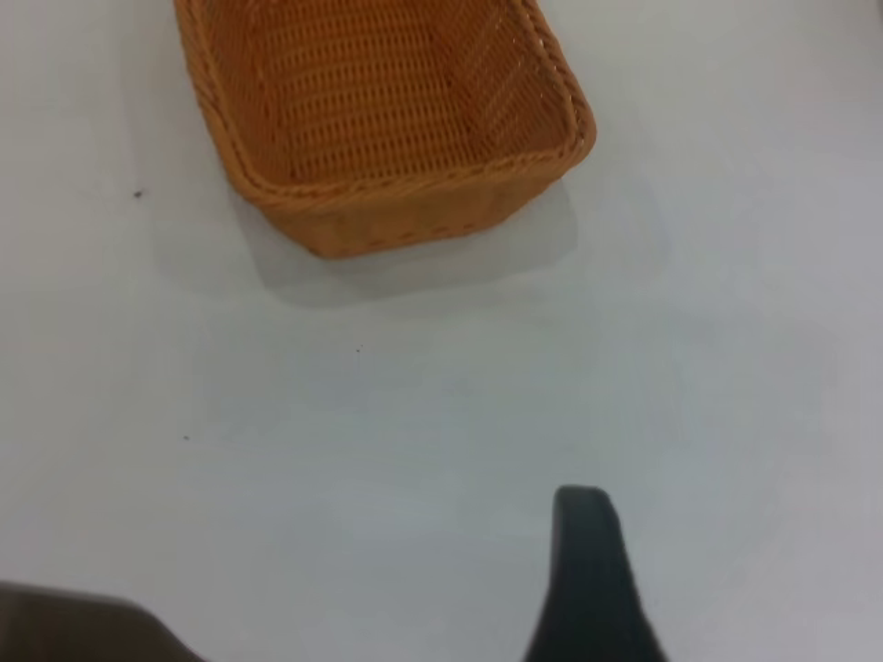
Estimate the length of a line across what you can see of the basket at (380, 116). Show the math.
Actual size ≈ 20.2 cm
Edge pixels: (209, 129), (596, 129)
Apparent size = 596 − 209 = 387 px
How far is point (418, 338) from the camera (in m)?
0.486
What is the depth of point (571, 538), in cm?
10.6
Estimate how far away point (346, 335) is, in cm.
48.4
